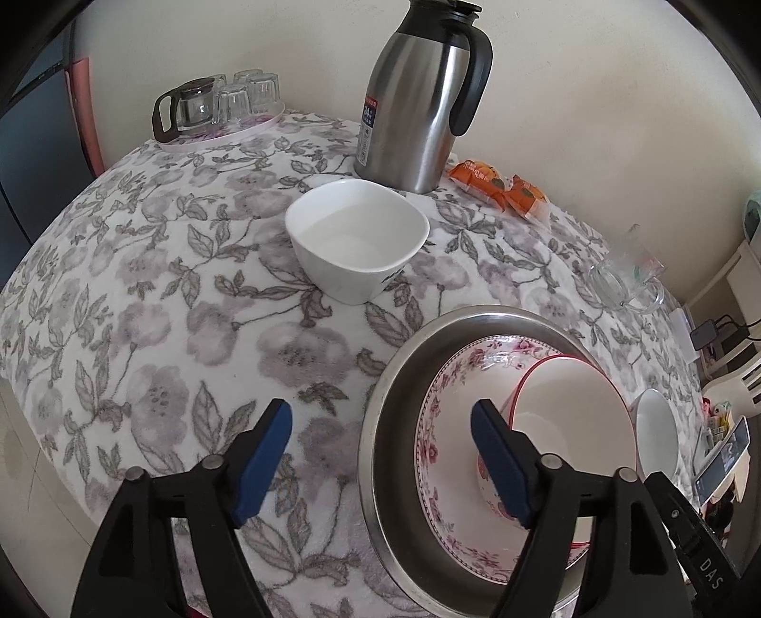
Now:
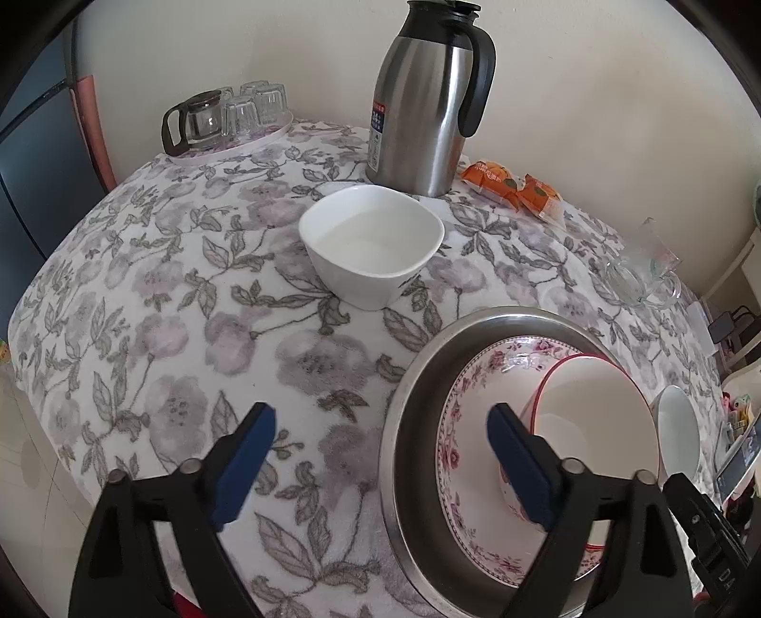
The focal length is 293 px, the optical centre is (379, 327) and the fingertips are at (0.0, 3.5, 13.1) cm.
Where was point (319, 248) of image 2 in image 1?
[304, 241]
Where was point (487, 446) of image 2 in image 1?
[471, 441]
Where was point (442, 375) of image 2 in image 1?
[422, 371]
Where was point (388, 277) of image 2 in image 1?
[371, 272]
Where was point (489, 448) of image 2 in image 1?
[473, 443]
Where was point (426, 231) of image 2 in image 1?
[411, 227]
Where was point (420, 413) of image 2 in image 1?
[399, 408]
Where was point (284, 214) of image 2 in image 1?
[270, 204]
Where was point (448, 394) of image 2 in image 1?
[427, 390]
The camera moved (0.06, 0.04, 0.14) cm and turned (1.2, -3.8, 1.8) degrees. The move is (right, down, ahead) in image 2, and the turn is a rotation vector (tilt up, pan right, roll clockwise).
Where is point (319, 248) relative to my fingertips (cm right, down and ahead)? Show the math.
Match in image 1: (304, 241)
Lens distortion: small
Corrected for the turn = (304, 241) rotated by (-1.2, 3.8, -1.8) degrees = (322, 251)
Parallax in x = 322 - 319 = 3 px, too small to triangulate
Depth ~ 25.6 cm
Right of the camera ~ -5.4 cm
Down from the camera ~ -7.1 cm
Offset = (right, down, depth) - fingertips = (-5.4, -7.1, 25.6) - (0.0, 3.5, 13.1) = (-5.4, -10.6, 12.5) cm
Between the fingers? no
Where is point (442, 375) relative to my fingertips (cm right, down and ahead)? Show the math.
Match in image 1: (422, 371)
Lens distortion: small
Corrected for the turn = (422, 371) rotated by (-1.2, 3.8, -1.8) degrees = (444, 376)
Parallax in x = 444 - 442 = 2 px, too small to triangulate
Depth ~ 17.2 cm
Right of the camera = (x - centre x) * depth / focal length = (442 - 379) * 17.2 / 293 = 3.7 cm
Down from the camera = (y - centre y) * depth / focal length = (375 - 327) * 17.2 / 293 = 2.8 cm
Offset = (right, down, depth) - fingertips = (3.7, 2.8, 17.2) - (0.0, 3.5, 13.1) = (3.7, -0.7, 4.1) cm
Between the fingers? no
